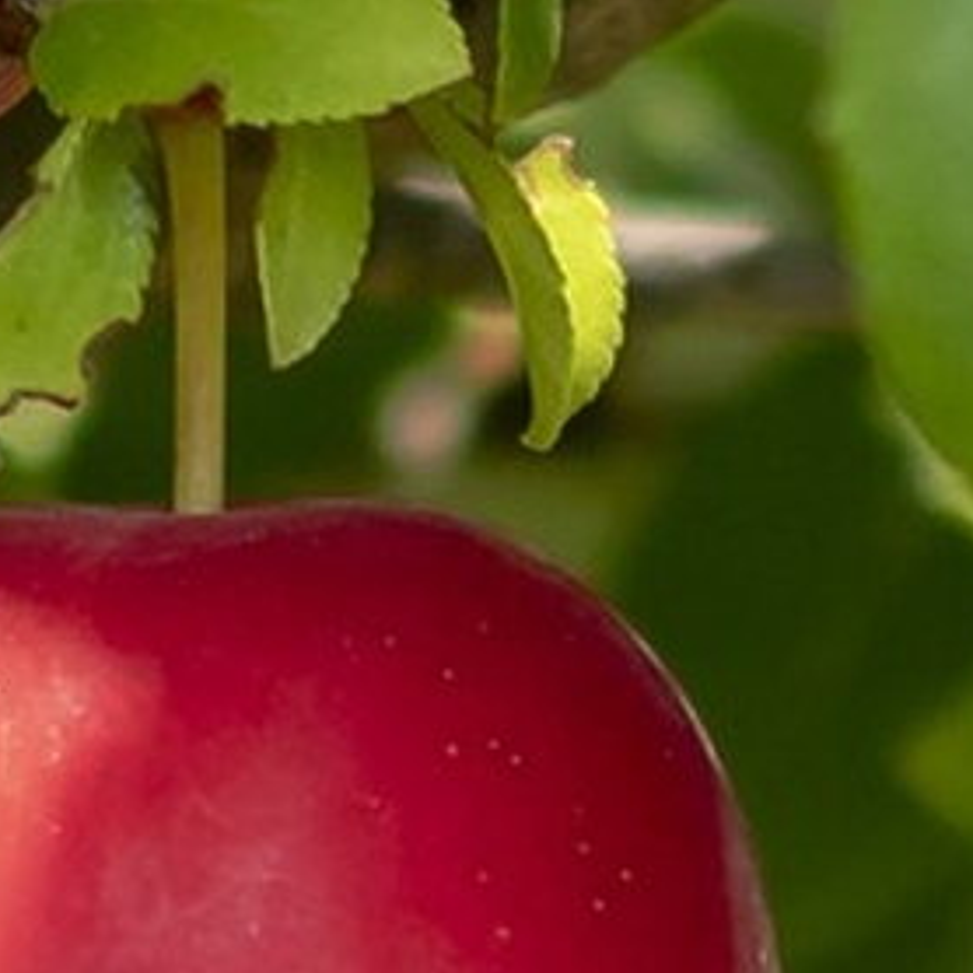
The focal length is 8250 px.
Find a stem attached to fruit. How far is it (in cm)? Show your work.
Location: (197, 299)
Edge pixels: (194, 103), (201, 512)
Span in the image = sqrt((201 - 194)^2 + (512 - 103)^2) = 409 px
True span ≈ 1.3 cm
Distance = focal length * true span / span in the image = 8250 * 1.3 / 409 = 26.2 cm
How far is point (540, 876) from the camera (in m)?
0.249
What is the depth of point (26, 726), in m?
0.248
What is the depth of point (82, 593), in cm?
25.0
